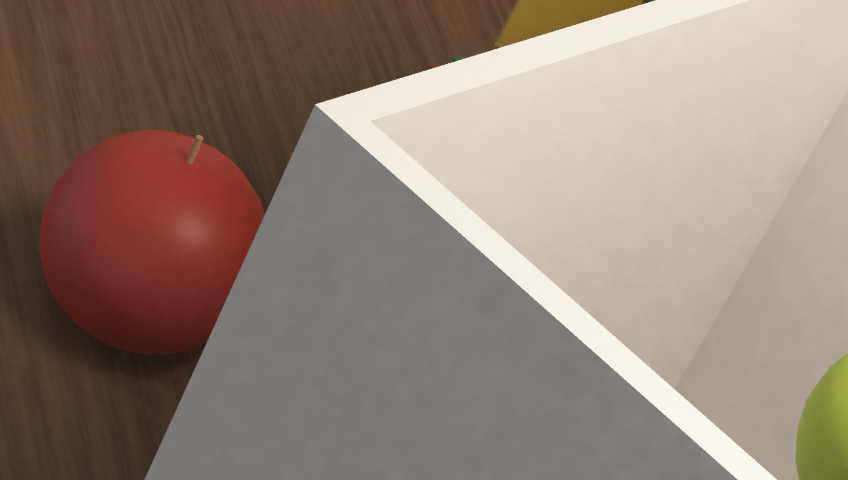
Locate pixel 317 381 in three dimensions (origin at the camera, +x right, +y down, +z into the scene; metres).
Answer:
(-0.027, 0.035, 0.735)

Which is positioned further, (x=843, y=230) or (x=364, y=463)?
(x=843, y=230)

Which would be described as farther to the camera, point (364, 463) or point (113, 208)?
point (113, 208)

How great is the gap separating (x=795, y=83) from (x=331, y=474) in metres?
0.252

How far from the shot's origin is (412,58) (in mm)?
1195

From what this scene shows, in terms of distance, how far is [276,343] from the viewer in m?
0.741

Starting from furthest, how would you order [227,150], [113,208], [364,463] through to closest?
[227,150] > [113,208] > [364,463]

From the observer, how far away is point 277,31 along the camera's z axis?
1.171 metres

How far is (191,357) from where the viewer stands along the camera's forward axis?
98.8 cm

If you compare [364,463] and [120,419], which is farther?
[120,419]

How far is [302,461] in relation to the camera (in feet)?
2.444

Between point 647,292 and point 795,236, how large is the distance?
0.068 meters

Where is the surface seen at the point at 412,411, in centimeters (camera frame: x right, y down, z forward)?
(-0.3, 4.2, 71.7)

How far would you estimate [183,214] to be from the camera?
3.075 feet

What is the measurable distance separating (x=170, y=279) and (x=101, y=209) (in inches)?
1.24

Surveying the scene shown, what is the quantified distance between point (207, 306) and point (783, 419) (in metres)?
0.206

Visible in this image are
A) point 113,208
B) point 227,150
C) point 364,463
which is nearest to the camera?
point 364,463

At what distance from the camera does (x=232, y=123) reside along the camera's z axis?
1.107 meters

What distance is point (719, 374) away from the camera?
1.019 metres

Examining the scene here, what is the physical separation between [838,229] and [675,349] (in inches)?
2.84

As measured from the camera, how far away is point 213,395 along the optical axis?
0.760m

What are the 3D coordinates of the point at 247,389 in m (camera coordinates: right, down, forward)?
(-0.045, 0.038, 0.751)

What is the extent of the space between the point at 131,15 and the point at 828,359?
317mm
